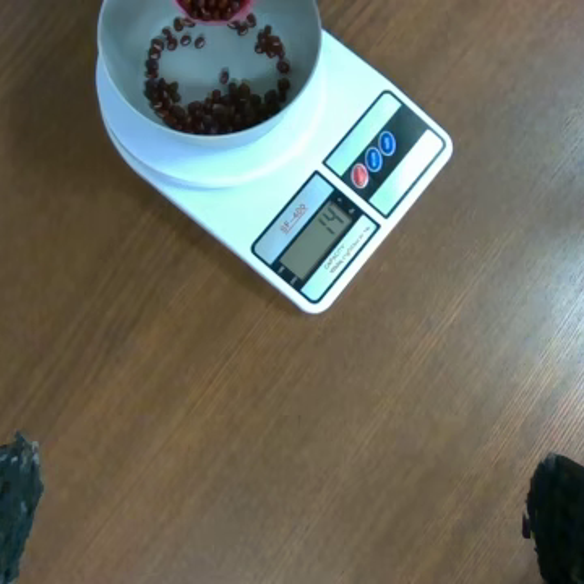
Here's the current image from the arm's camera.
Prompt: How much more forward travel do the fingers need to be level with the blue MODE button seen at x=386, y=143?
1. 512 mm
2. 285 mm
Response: 2. 285 mm

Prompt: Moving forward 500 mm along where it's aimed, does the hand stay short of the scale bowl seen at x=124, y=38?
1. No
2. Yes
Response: 1. No

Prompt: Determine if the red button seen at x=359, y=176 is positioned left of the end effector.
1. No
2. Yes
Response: 1. No

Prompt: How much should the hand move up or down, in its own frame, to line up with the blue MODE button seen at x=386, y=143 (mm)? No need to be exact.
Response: Up 8 mm

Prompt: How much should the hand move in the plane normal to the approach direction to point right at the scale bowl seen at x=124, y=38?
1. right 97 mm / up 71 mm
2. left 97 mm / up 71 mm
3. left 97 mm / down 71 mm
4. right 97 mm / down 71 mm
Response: 2. left 97 mm / up 71 mm

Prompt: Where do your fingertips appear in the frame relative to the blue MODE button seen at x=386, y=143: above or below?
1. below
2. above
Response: 1. below

